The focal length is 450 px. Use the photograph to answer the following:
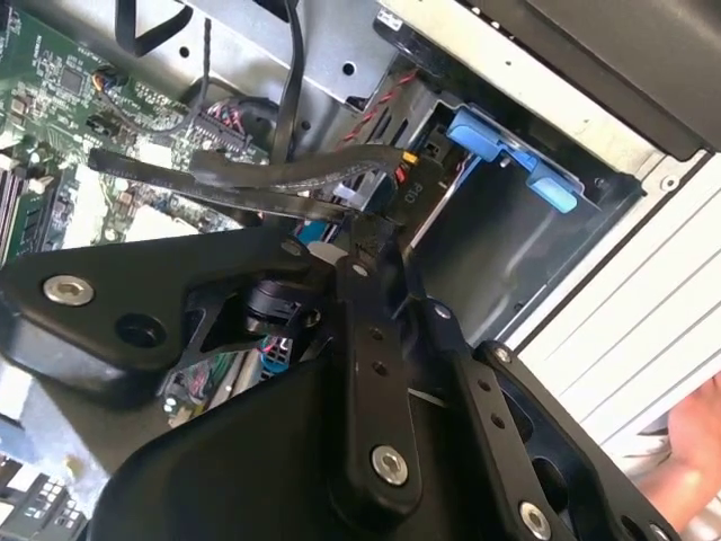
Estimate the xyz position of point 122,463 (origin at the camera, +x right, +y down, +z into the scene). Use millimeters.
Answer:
(-33, 27, 61)

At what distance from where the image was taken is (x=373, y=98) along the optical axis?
18.8 centimetres

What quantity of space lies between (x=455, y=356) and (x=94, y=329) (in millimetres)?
70

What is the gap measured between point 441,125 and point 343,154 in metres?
0.034

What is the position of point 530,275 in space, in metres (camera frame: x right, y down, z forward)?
(0.067, 0.002, 0.176)

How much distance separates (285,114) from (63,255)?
0.438 feet

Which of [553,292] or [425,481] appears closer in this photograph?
[425,481]

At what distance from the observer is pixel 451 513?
6.9 cm

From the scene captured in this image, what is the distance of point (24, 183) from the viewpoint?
27.1cm

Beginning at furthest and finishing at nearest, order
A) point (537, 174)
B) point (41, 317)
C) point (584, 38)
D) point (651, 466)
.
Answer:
point (651, 466) → point (537, 174) → point (584, 38) → point (41, 317)

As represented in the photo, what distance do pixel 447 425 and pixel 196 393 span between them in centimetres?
23.0

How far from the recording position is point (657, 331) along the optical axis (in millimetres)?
360

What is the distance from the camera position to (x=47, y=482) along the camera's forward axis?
326mm

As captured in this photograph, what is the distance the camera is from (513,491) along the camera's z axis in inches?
2.67

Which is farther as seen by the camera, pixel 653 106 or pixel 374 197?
pixel 374 197

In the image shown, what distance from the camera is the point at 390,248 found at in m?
0.144

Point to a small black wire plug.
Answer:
[389,192]

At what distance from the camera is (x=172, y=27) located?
220mm
